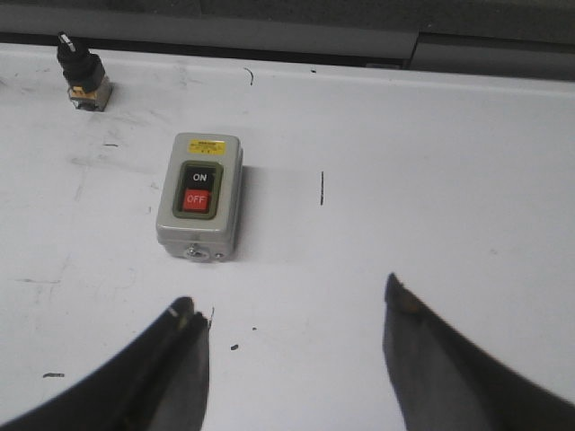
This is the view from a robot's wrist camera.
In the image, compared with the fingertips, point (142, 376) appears lower.
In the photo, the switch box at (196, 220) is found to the left of the gripper.
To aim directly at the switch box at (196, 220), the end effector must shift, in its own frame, down.
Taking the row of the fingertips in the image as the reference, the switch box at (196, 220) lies above it.
